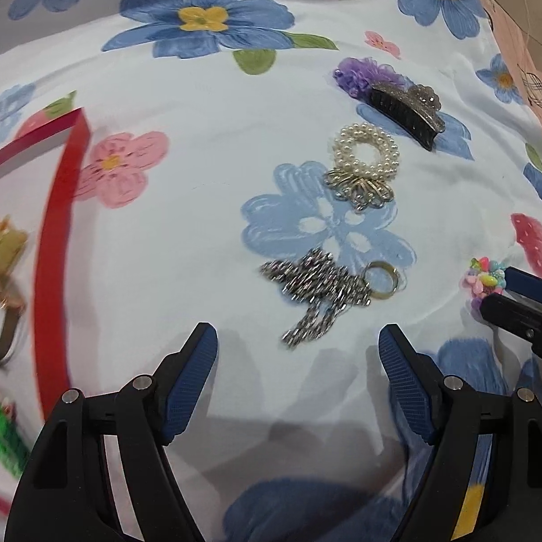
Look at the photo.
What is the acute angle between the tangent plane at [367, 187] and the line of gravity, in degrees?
84°

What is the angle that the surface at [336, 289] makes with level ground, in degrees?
1°

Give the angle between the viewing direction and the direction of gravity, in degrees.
24°

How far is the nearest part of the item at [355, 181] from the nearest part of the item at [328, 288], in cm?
4 cm

